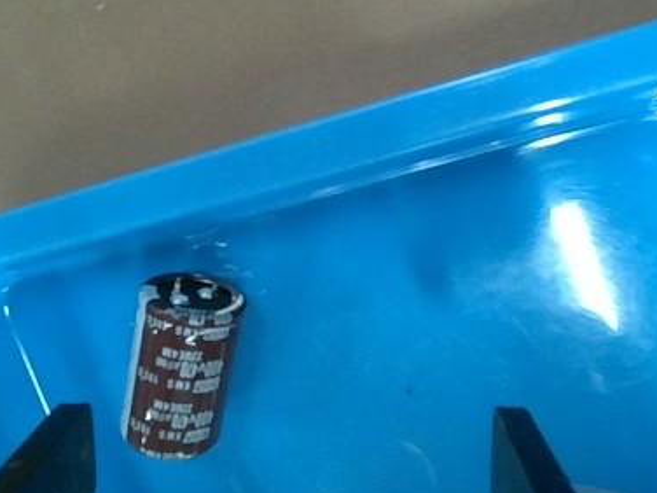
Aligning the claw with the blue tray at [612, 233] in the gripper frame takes 8.6 centimeters right and 4.8 centimeters up.
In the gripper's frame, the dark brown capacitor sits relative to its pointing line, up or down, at 2.7 centimeters up.
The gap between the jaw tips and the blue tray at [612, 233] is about 10.2 centimeters.
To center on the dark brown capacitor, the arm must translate left.
